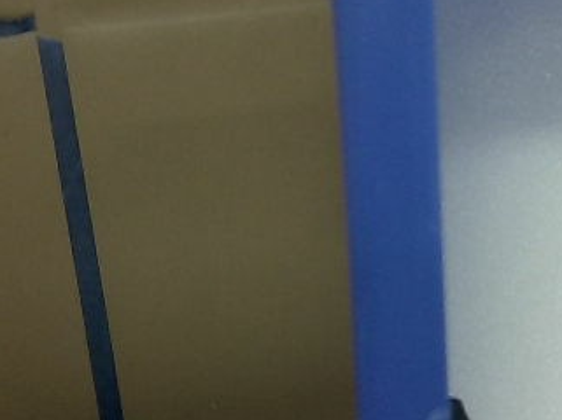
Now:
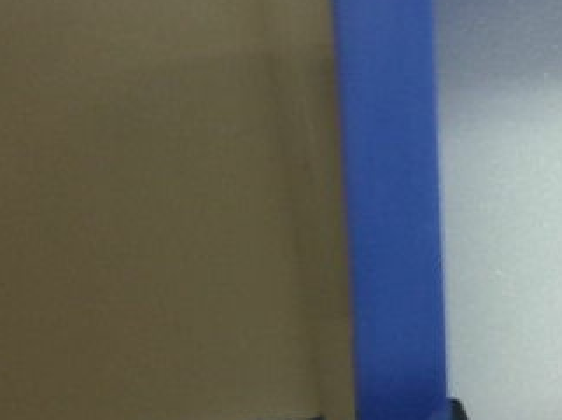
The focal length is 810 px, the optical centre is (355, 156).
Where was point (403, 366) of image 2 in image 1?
moved
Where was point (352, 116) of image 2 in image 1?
moved
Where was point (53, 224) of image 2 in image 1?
out of view
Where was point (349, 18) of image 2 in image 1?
moved
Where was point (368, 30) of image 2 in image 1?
moved
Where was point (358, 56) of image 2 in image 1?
moved
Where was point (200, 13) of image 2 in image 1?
out of view
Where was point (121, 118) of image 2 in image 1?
out of view
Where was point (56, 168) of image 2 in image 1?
out of view
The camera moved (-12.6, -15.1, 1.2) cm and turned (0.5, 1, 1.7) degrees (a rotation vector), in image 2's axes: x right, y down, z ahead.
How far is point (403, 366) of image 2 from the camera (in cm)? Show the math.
In image 1: it moved, so can't triangulate
Estimated depth ≈ 10.8 cm
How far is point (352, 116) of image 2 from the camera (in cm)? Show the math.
In image 1: it moved, so can't triangulate
Estimated depth ≈ 10.3 cm
